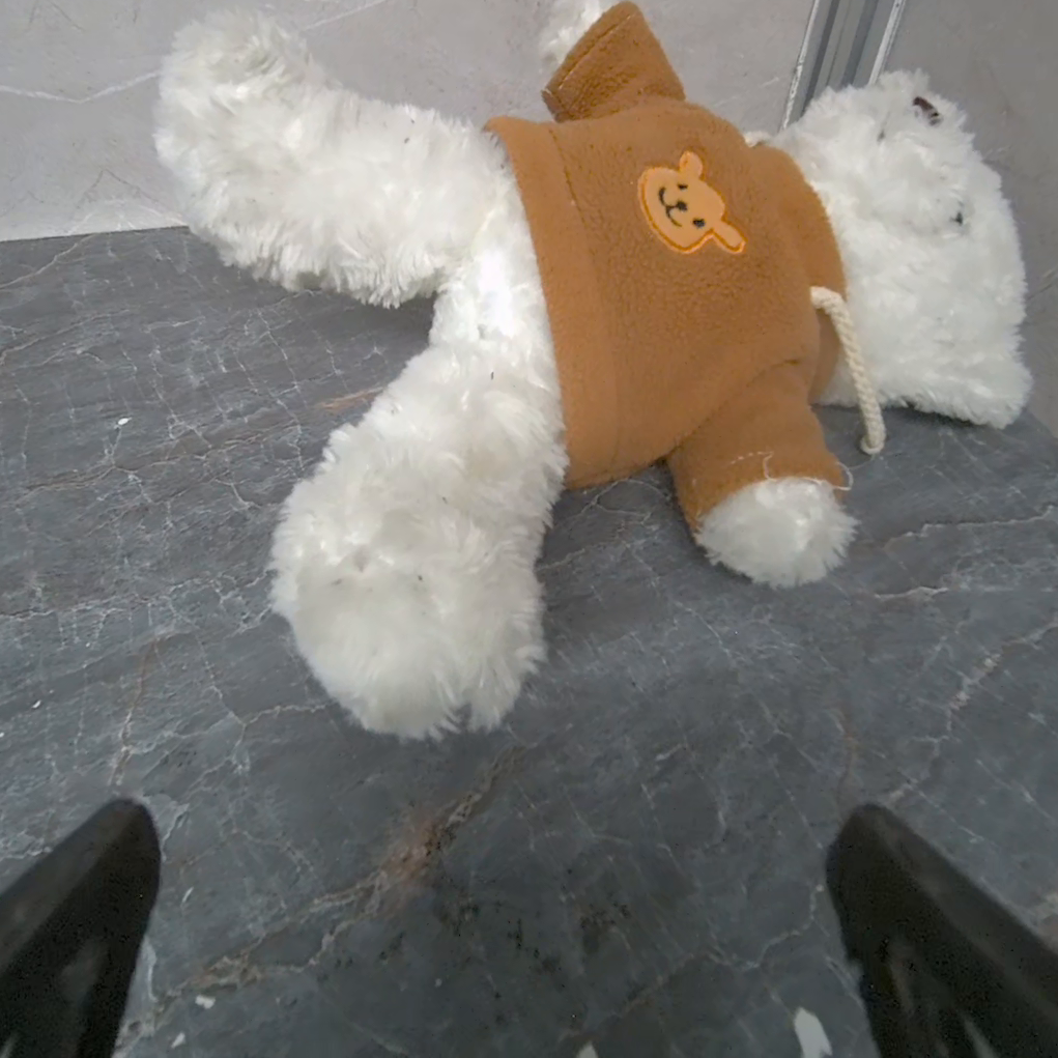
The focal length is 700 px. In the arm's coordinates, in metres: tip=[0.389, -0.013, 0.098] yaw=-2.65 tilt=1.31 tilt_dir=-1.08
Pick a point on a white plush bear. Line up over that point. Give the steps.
White plush bear: at (622, 279)
Going straight down, the gripper lands at: (507, 1009)
Gap right in the picture ≈ 0.032 m
Gap up in the picture ≈ 0.147 m
Picture right, in the arm's axes = (cos(yaw), sin(yaw)) = (cos(-2.65), sin(-2.65)) = (-0.882, -0.472)
Picture up, in the arm's axes = (-sin(yaw), cos(yaw)) = (0.472, -0.882)
Move = gap right * picture right + gap up * picture up = 0.032 * (-0.882, -0.472) + 0.147 * (0.472, -0.882) = (0.041, -0.145) m
New position = tip + move = (0.389, -0.013) + (0.041, -0.145) = (0.430, -0.158) m
Distance to move = sqrt(0.041^2 + (-0.145)^2) = 0.151 m
Lined up to begin with (within 0.02 m)? 0.151 >= 0.02, so no
